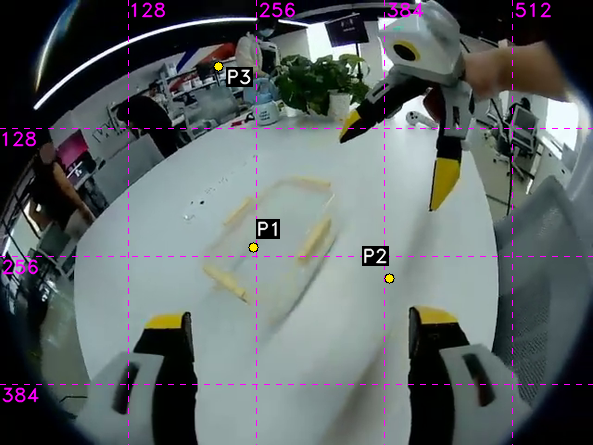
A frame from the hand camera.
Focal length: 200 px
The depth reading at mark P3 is 269.5cm.
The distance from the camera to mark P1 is 29.7cm.
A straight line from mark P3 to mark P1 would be 422.5cm long.
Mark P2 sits 22.6cm from the camera.
